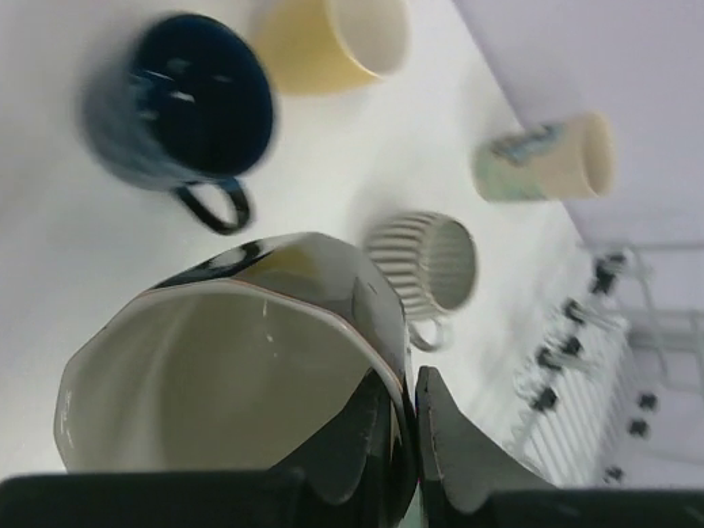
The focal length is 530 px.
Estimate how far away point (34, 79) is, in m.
0.303
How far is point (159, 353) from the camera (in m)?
0.152
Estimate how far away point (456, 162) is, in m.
0.611
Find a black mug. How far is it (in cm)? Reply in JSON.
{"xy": [181, 113], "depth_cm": 35.9}
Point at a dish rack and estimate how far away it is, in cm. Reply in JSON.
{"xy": [597, 397], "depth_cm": 93.9}
